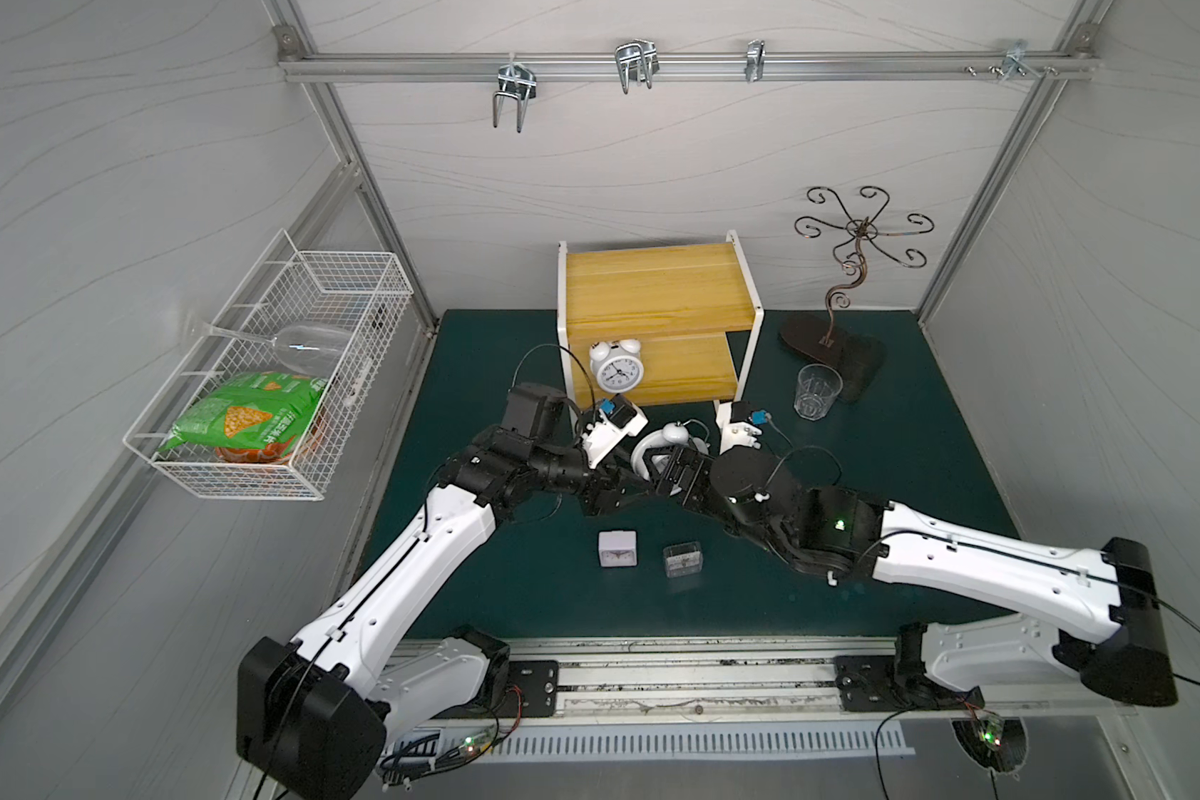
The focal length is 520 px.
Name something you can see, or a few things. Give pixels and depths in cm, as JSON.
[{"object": "aluminium base rail", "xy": [841, 680], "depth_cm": 75.3}, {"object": "dark metal jewelry stand", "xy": [857, 360], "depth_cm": 100.6}, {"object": "clear drinking glass", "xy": [818, 384], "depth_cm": 106.2}, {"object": "round black fan", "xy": [1000, 743], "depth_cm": 72.7}]
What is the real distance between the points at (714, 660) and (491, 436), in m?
0.489
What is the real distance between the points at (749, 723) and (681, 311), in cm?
58.7
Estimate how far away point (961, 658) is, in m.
0.593
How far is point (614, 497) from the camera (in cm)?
64.8
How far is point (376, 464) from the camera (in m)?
1.036
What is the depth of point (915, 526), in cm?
48.2
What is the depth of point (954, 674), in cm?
61.5
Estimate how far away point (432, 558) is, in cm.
47.0
